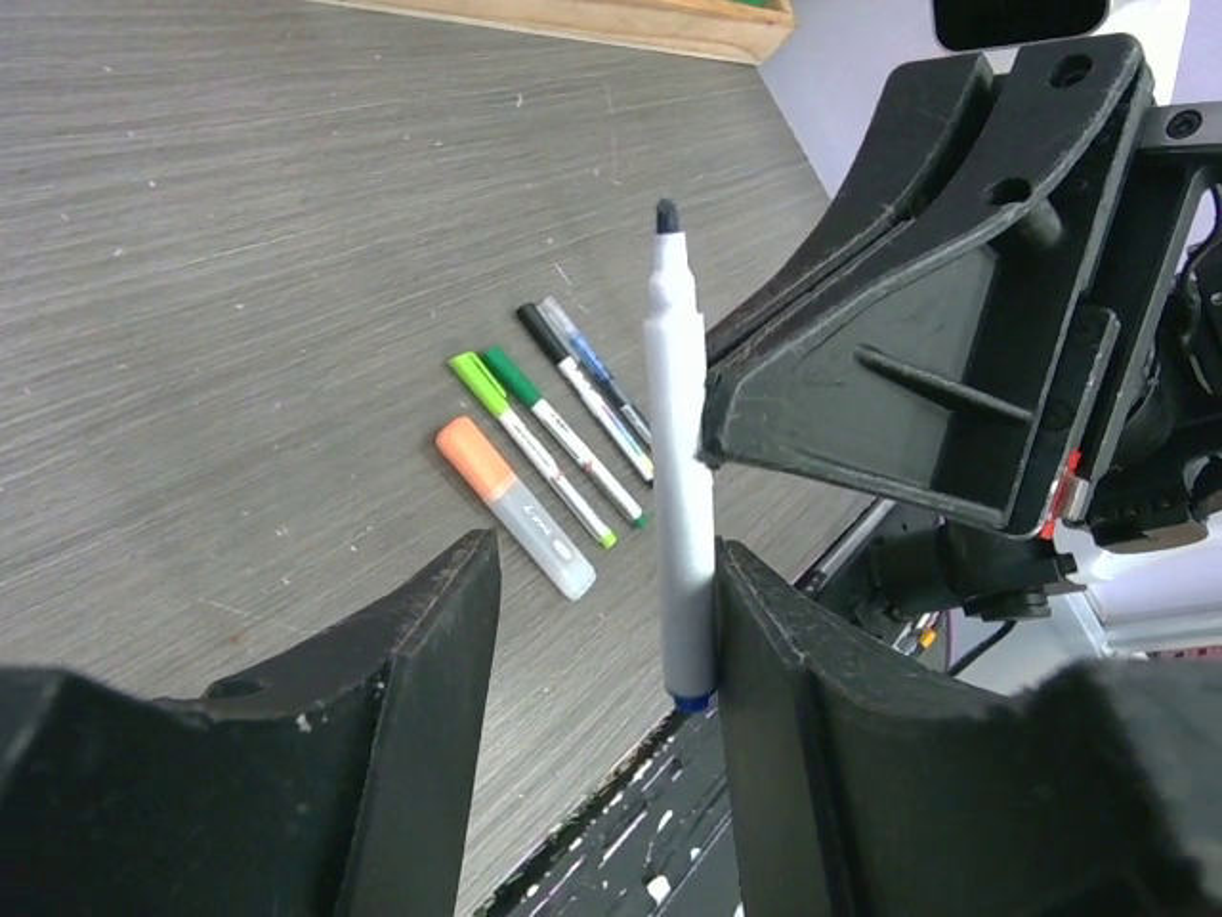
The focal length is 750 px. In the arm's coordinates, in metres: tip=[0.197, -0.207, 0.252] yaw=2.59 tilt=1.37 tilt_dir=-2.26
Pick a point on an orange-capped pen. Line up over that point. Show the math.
Orange-capped pen: pixel (464, 447)
Spot straight below the gripper: (600, 546)
Error right in the image ≈ 0.058 m, after correcting for the viewing angle (in raw pixels, the point is left of the landing spot)
Error up in the image ≈ 0.126 m
Image right, in the arm's axes = (cos(yaw), sin(yaw)) = (cos(2.59), sin(2.59)) = (-0.852, 0.524)
Image up, in the arm's axes = (-sin(yaw), cos(yaw)) = (-0.524, -0.852)
Move = error right · image right + error up · image up = 0.058 · (-0.852, 0.524) + 0.126 · (-0.524, -0.852) = (-0.115, -0.077) m
Goal = tip + move = (0.197, -0.207) + (-0.115, -0.077) = (0.082, -0.284) m
Length of the move = √((-0.115)² + (-0.077)²) = 0.138 m
Lined up before the move (within 0.02 m)? 0.138 ≥ 0.02, so no
